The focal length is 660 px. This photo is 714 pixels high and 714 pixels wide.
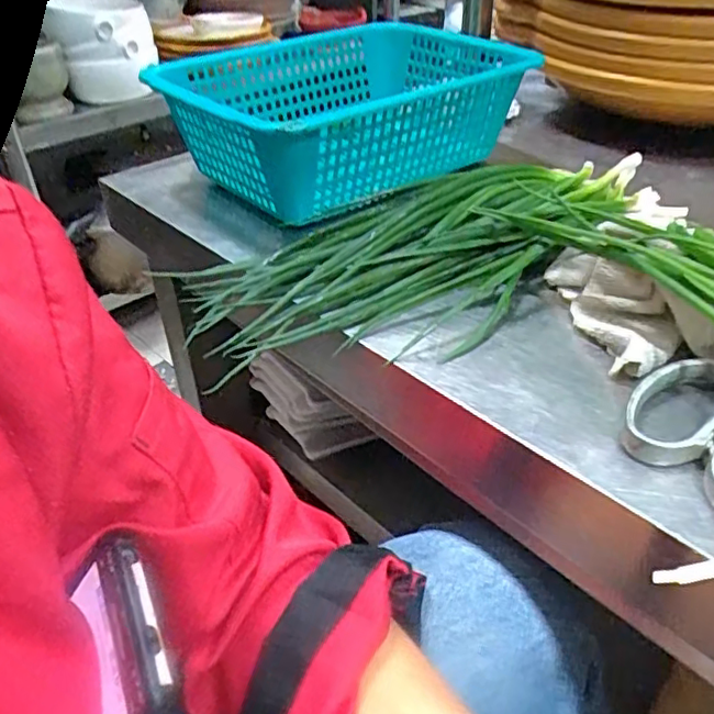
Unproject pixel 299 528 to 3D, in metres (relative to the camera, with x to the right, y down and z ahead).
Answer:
(-0.031, 0.092, 0.354)

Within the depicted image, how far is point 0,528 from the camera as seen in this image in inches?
8.33

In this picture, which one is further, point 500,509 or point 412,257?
point 412,257

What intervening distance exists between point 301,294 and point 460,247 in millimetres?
110

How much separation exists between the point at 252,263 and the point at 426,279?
127mm

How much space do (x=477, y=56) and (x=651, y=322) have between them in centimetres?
27.2

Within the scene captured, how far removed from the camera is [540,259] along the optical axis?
1.427ft

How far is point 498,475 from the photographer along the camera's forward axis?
343mm

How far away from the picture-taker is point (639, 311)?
1.317ft

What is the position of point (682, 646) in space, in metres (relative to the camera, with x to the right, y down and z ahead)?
(0.146, 0.130, 0.297)

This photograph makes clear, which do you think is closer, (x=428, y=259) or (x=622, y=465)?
(x=622, y=465)

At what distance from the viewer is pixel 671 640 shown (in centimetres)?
30.0

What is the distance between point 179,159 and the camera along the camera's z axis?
59.8 centimetres

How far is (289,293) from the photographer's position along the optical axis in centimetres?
42.9

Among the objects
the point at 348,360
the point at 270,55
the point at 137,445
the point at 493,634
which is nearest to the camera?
the point at 137,445

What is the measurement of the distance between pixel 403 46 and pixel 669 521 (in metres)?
0.489

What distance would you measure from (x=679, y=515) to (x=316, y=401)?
1.150 feet

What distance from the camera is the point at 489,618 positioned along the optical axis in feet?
1.158

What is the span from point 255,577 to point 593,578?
164mm

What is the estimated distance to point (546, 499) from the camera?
324 mm

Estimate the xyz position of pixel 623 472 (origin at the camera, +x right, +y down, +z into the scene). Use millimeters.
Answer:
(123, 54, 306)

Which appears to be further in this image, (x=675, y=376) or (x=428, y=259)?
(x=428, y=259)

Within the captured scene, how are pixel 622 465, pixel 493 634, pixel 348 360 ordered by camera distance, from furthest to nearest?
pixel 348 360
pixel 493 634
pixel 622 465
